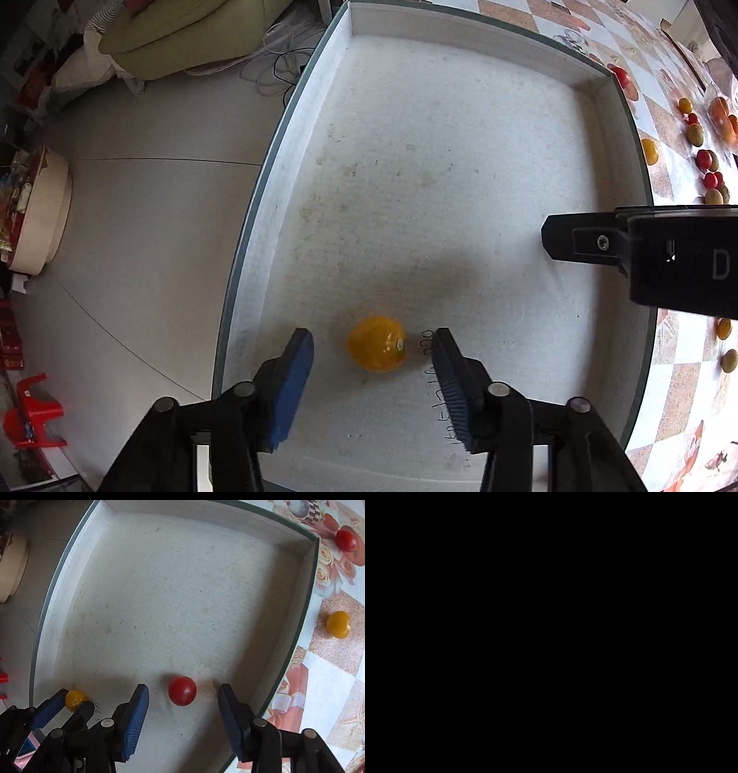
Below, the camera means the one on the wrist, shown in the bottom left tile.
will need to grip the red tomato at pixel (x=182, y=690), how wide is it
A rough figure will do.
About 21 mm, judging by the image.

Estimate the true distance between the red tomato at pixel (x=182, y=690) and the yellow tomato at pixel (x=75, y=699). A rough figure will do.
Roughly 108 mm in a straight line.

Find which of the yellow tomato at pixel (x=75, y=699) and the red tomato at pixel (x=182, y=690) lies farther from the camera.
the yellow tomato

